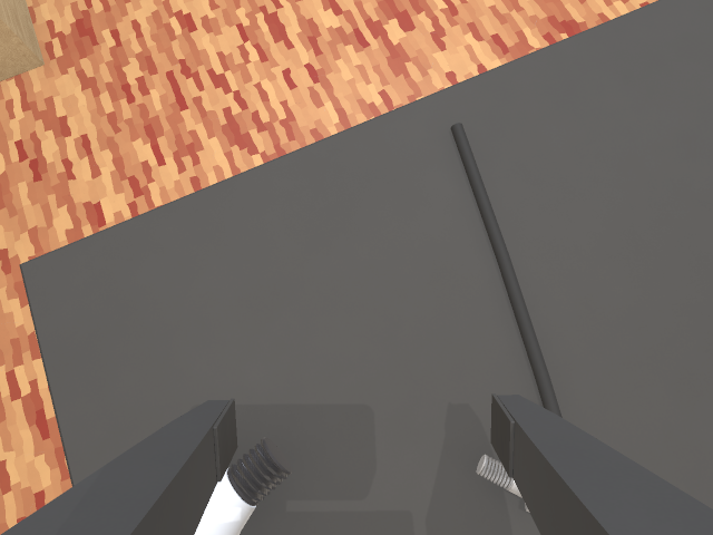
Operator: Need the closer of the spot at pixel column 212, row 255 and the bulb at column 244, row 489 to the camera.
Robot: the bulb at column 244, row 489
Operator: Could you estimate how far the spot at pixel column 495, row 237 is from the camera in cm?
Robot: 20.3 centimetres
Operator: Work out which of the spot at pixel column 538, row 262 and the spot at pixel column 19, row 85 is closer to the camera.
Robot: the spot at pixel column 538, row 262
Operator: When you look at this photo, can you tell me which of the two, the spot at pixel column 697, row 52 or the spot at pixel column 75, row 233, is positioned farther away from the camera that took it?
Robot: the spot at pixel column 75, row 233
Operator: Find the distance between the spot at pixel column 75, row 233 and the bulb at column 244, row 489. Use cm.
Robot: 125.9 centimetres
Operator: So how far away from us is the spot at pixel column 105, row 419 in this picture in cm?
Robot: 19.4 centimetres
